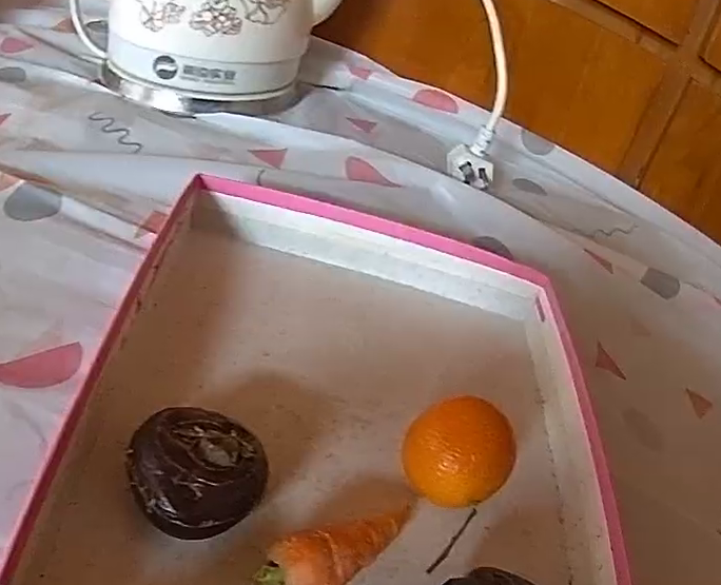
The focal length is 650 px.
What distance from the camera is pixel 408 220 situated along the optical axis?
37.5cm

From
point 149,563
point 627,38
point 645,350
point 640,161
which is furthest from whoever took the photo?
point 640,161

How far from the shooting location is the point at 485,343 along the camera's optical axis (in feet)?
1.03

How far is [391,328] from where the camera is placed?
0.30m

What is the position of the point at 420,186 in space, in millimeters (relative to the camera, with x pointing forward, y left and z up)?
(401, -38, 66)

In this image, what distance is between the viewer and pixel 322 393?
0.25 meters

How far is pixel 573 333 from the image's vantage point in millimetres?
358

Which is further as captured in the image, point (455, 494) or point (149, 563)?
point (455, 494)

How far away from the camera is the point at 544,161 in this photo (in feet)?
1.72

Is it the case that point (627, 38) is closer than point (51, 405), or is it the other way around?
point (51, 405)

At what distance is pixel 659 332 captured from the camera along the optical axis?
16.02 inches

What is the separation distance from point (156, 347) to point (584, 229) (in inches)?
14.06

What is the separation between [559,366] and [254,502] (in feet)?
0.53

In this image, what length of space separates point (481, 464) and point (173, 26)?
341 mm

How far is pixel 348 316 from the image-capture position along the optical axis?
29.5 cm

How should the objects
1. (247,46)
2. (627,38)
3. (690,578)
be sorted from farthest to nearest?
(627,38), (247,46), (690,578)

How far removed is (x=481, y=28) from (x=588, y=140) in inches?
5.10

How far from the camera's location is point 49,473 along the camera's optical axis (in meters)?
0.16

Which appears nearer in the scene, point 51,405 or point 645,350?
point 51,405

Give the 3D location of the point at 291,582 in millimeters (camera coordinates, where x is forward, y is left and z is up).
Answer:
(167, 17, -80)

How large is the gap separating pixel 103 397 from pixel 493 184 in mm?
362

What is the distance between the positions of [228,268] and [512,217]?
19.8cm

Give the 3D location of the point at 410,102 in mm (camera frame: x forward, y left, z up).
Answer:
(526, -46, 158)
